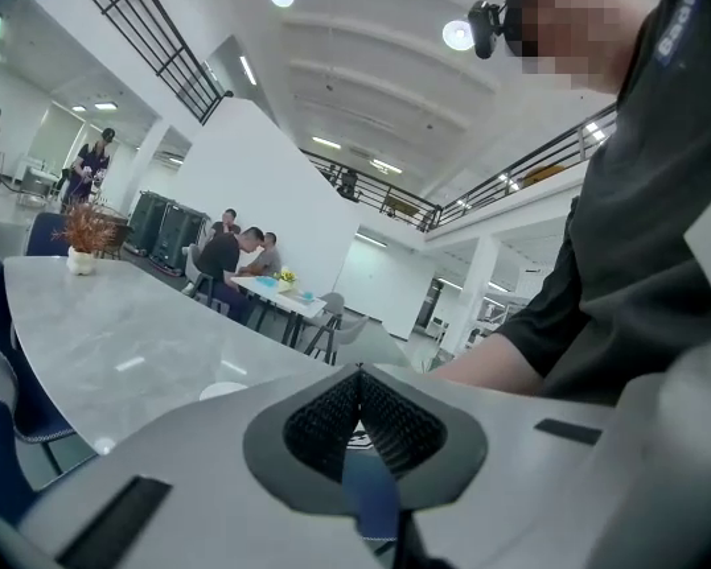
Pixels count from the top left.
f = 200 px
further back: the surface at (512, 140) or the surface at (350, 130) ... surface at (350, 130)
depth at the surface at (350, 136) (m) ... 5.54
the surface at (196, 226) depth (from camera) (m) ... 2.60
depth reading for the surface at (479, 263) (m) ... 2.50
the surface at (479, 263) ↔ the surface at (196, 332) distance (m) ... 2.99
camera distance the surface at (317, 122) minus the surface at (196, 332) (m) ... 4.71
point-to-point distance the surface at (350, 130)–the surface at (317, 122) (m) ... 1.18
